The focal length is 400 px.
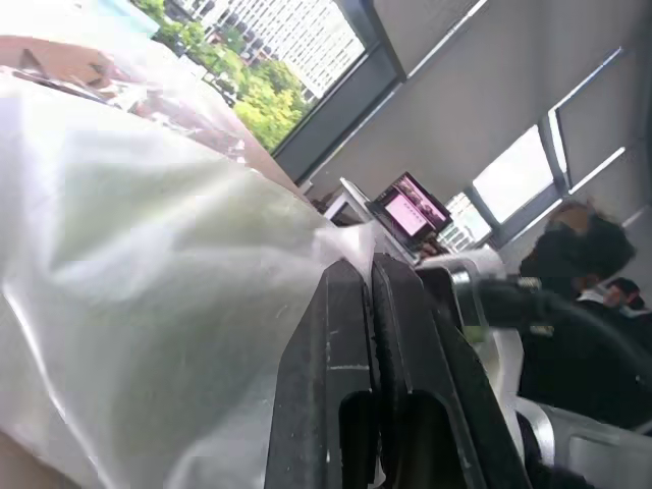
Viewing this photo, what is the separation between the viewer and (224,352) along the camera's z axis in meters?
0.09

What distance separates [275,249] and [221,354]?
32 mm

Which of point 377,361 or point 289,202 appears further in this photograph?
point 289,202

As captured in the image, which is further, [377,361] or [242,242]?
[242,242]

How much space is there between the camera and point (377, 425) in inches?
2.47

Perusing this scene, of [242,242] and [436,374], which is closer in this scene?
[436,374]

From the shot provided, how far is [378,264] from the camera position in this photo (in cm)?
8.9

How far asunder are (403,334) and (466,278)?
0.11m

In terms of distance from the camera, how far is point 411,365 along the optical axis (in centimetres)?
6.2

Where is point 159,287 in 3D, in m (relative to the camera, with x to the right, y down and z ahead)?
(-0.036, 0.009, 0.087)

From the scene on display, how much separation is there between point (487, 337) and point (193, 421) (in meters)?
0.12

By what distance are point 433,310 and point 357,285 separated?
0.02 m

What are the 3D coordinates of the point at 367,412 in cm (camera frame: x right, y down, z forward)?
(0.6, 2.5, 6.1)

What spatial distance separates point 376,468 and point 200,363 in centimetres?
4.2

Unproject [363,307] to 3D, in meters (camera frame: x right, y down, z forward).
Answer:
(0.007, 0.012, 0.075)

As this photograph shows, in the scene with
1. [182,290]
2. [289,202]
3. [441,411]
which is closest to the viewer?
[441,411]

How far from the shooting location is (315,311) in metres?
0.08

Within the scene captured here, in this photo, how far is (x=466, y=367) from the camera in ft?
0.21

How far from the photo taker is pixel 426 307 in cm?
7.3

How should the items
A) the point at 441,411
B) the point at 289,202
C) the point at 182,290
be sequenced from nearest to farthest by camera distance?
the point at 441,411, the point at 182,290, the point at 289,202

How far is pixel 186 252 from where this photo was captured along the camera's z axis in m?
0.10

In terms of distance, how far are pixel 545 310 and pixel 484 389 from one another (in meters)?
0.12

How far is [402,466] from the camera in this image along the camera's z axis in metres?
0.06
